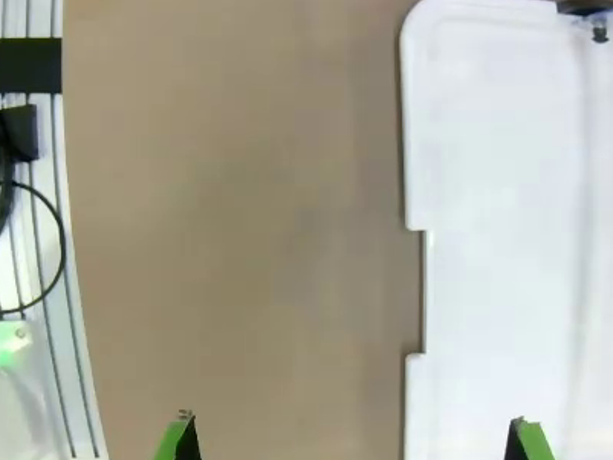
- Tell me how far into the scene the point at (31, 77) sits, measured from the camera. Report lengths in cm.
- 51.2 cm.
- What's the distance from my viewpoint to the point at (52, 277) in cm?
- 55.8 cm.
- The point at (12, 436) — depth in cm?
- 51.3 cm.
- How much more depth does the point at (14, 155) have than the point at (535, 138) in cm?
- 10.3 cm.
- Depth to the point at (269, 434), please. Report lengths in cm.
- 44.6 cm.
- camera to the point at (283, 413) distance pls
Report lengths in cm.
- 44.4 cm.
